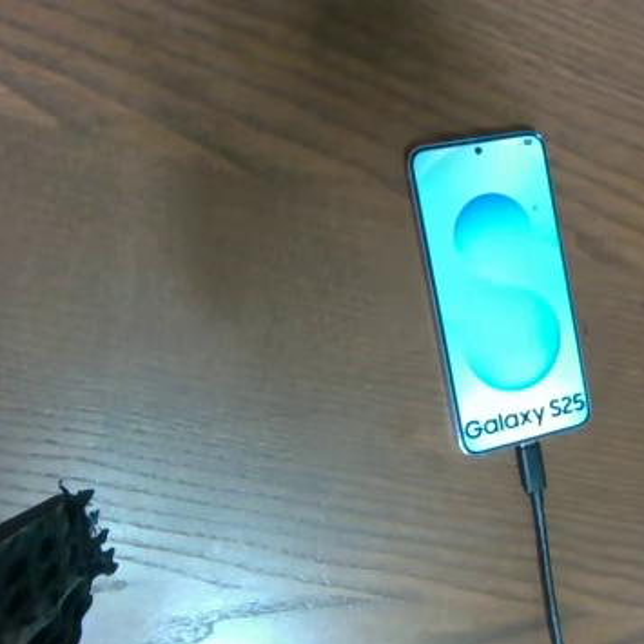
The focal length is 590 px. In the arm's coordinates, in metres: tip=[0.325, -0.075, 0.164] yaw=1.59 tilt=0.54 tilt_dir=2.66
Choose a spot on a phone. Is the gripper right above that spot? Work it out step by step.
Phone: pixel (481, 182)
Where the gripper would land: (270, 406)
Error right in the image ≈ 0.095 m
Error up in the image ≈ 0.103 m
Image right, in the arm's axes = (cos(yaw), sin(yaw)) = (cos(1.59), sin(1.59)) = (-0.019, 1.000)
Image up, in the arm's axes = (-sin(yaw), cos(yaw)) = (-1.000, -0.019)
Move = error right · image right + error up · image up = 0.095 · (-0.019, 1.000) + 0.103 · (-1.000, -0.019) = (-0.105, 0.093) m
New position = tip + move = (0.325, -0.075) + (-0.105, 0.093) = (0.220, 0.018) m
Distance to move = √((-0.105)² + 0.093²) = 0.140 m
Lined up (within 0.02 m)? 0.140 ≥ 0.02, so no
